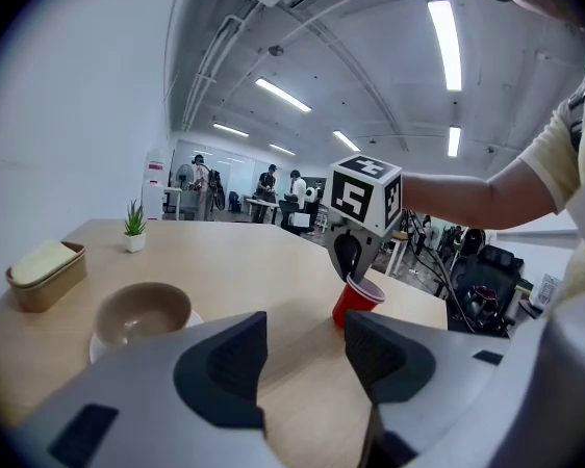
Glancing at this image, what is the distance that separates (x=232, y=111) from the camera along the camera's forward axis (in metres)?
4.051

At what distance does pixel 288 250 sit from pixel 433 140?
16.229 ft

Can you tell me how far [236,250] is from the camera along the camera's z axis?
50.5 centimetres

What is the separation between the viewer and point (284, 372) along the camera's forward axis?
0.150 meters

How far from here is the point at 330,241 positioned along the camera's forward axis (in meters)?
0.260

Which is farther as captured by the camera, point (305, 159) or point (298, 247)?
point (305, 159)

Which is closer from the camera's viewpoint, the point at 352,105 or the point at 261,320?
the point at 261,320

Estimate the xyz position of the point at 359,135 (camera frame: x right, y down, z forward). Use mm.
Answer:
(1964, -2963, 4004)

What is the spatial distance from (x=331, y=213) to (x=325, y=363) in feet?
0.700

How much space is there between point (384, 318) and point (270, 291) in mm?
279

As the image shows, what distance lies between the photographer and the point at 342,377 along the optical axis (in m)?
0.149

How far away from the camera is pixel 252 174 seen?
551.4 centimetres

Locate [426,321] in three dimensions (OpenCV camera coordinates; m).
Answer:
(0.303, 0.203, 0.258)

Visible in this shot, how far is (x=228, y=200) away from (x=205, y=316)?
575.6 centimetres

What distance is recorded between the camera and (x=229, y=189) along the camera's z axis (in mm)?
5332

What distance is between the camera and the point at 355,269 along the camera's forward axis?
0.239 metres

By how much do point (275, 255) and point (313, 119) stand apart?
189.59 inches

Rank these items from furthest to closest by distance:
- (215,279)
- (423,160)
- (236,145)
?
(236,145)
(423,160)
(215,279)

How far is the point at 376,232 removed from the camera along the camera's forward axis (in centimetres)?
16.3

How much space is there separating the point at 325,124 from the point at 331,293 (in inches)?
198.87

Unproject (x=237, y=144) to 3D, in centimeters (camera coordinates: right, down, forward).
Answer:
(-200.5, -325.5, 512.9)

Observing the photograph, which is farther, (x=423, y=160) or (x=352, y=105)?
(x=423, y=160)

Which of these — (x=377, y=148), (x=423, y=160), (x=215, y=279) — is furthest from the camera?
(x=377, y=148)
